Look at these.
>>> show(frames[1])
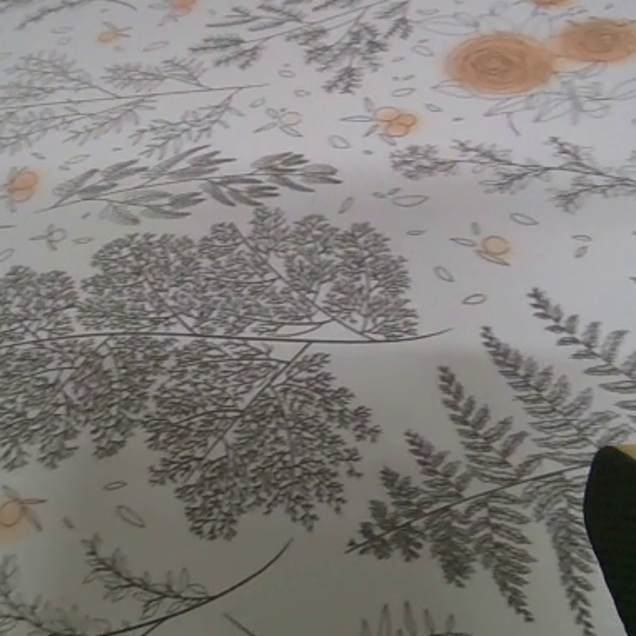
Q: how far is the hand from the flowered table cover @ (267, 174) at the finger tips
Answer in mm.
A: 155 millimetres
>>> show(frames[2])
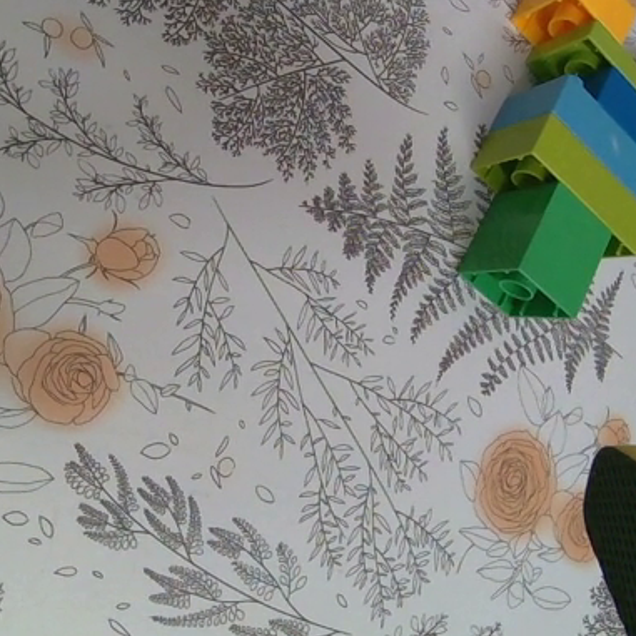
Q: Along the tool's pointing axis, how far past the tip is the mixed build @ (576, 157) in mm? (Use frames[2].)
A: 155 millimetres
